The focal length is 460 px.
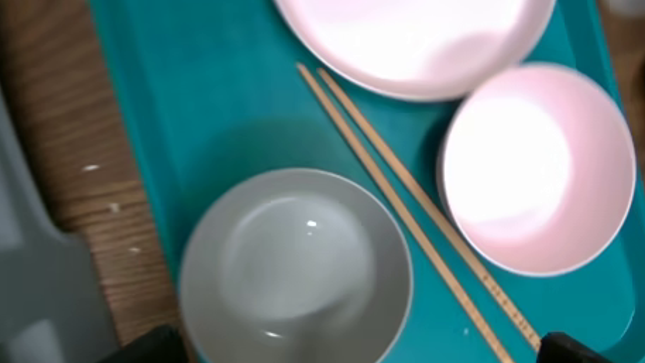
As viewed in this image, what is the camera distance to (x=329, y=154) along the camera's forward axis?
0.944 feet

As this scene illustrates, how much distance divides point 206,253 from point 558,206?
0.219 m

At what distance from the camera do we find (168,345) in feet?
0.295

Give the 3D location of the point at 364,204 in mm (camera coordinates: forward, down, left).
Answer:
(251, 12, -24)

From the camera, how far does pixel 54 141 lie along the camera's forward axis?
0.912 ft

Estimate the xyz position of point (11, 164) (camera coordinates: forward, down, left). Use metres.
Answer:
(0.237, -0.008, 0.151)

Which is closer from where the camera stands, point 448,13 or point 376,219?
point 376,219

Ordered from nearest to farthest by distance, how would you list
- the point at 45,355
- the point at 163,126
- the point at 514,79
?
the point at 45,355, the point at 514,79, the point at 163,126

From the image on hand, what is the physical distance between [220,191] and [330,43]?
11.1cm

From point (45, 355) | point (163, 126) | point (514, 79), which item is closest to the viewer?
point (45, 355)

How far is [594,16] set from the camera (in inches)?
11.38

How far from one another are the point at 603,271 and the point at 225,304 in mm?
253

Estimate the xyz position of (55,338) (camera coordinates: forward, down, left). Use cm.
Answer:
(22.7, 7.5, 12.6)

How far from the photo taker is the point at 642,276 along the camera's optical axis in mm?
297

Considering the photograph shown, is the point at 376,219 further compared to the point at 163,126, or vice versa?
the point at 163,126

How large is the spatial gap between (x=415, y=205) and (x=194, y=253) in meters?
0.136

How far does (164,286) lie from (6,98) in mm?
139

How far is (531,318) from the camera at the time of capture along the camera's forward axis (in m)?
0.297

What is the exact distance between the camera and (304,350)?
26.4cm

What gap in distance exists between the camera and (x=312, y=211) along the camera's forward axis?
0.282 metres

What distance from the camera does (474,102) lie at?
0.821 ft

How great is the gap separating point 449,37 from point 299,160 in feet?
0.407
